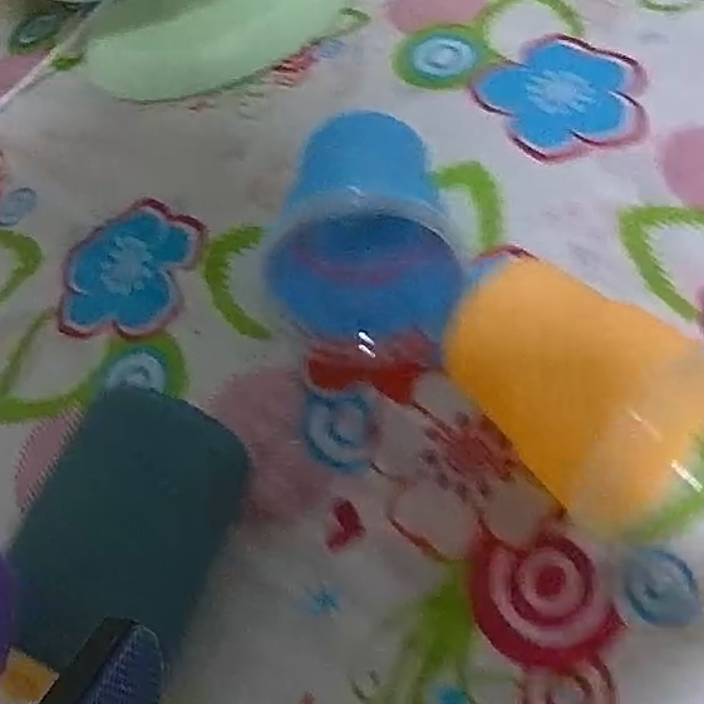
[request] Is the yellow cup @ [602, 397] wider than 0.03 m across?
[reply] yes
[request] Direction check: does moving the blue cup @ [359, 255] to the yellow cup @ [602, 397] mean going left or right in the image?
[reply] right
[request] Which direction on screen, down or up, brings the blue cup @ [359, 255] to the yellow cup @ [602, 397]?
[reply] down
